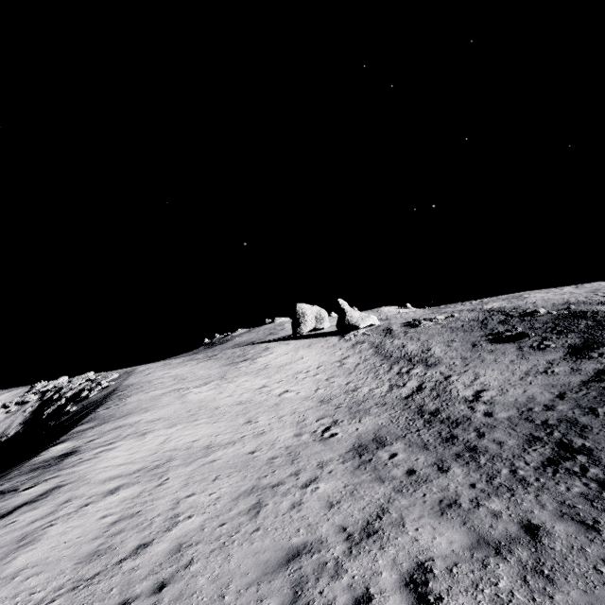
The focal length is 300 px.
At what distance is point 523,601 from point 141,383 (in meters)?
36.5

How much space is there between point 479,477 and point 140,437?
17263mm

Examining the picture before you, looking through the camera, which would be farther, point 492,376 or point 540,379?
point 492,376

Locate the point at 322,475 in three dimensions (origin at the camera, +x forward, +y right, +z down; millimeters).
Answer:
(11125, 747, 6345)

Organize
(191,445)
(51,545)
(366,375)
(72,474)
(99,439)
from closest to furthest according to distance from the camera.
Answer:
(51,545) → (72,474) → (191,445) → (99,439) → (366,375)

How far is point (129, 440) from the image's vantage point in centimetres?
1720

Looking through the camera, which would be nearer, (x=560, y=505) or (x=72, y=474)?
(x=560, y=505)

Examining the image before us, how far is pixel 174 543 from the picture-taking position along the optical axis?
25.6 ft

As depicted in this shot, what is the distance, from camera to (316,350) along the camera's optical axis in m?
42.7

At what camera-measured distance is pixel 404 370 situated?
28781 mm

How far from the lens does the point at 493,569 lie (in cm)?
554

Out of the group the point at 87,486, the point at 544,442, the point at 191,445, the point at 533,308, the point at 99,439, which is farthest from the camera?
the point at 533,308

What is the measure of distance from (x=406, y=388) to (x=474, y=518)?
17284 millimetres

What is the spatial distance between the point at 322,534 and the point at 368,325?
44.0m

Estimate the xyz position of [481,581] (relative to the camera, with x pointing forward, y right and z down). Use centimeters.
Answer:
(530, 314, 489)

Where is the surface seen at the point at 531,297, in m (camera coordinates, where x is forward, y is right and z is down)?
(46.00, 34.86, -0.79)

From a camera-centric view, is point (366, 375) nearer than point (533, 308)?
Yes

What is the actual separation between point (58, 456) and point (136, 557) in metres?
12.3

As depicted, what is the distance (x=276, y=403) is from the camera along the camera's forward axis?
24.3 meters

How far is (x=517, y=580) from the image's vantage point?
17.0ft

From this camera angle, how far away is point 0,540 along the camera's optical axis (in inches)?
344

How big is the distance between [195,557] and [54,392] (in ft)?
178

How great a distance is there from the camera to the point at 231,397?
86.1 ft
